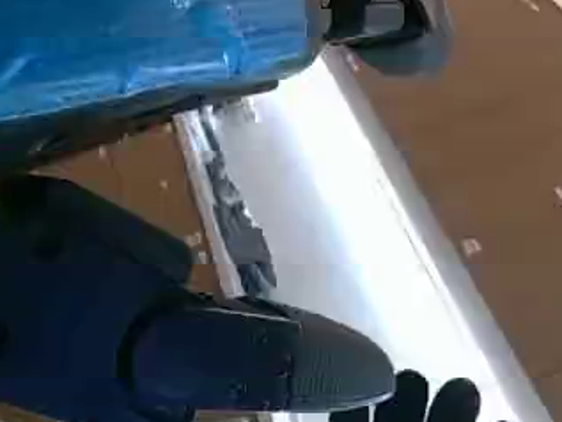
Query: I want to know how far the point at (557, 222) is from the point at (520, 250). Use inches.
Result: I get 6.4 inches.
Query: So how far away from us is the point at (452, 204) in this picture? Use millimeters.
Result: Close to 2376 millimeters.
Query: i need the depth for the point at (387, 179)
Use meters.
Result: It's 2.650 meters away.
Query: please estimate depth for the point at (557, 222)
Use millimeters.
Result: It's roughly 2223 millimeters from the lens.
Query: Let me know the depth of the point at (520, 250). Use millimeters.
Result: 2201 millimeters.
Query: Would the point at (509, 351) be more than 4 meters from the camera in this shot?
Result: no
